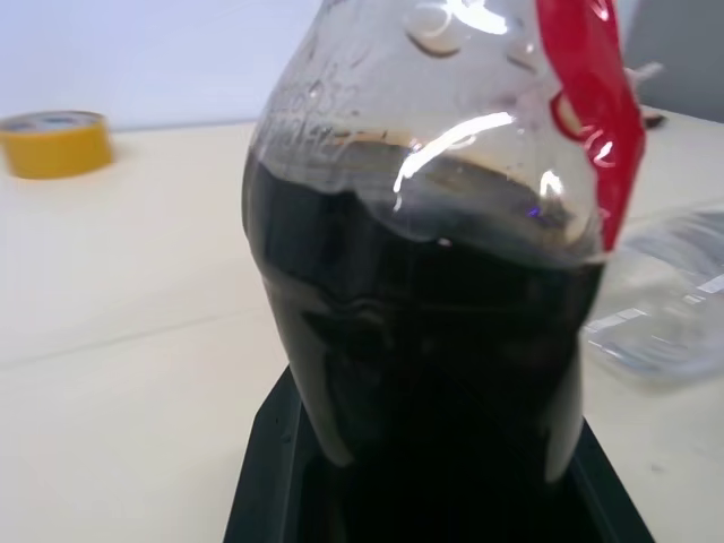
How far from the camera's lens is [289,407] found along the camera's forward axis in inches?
2.77

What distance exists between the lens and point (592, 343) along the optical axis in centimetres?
21.6

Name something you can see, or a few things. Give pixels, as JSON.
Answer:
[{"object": "dark drink", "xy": [430, 341]}]

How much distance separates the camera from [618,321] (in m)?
0.231

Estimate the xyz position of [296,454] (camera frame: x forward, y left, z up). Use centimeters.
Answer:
(6.0, 0.9, -2.4)

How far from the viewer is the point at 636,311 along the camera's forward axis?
239 millimetres

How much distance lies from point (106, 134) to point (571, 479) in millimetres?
466

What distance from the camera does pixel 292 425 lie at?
66 mm

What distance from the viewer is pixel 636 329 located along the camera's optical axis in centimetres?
22.7

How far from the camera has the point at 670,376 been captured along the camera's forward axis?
0.201 meters

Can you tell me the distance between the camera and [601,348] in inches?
8.40

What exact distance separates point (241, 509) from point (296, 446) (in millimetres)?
10

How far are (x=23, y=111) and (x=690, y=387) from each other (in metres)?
0.601

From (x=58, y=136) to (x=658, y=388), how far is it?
45.8 centimetres

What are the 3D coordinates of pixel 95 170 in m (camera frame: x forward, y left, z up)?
(0.405, 0.242, 0.096)
